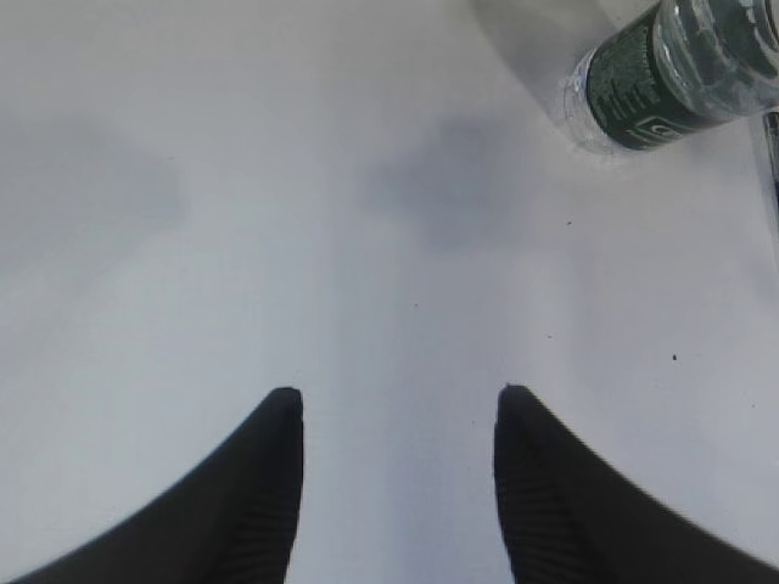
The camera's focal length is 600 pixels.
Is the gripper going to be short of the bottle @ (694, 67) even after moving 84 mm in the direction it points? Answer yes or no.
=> Yes.
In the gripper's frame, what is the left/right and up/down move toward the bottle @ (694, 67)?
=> 11.1 cm right, then 6.3 cm up.
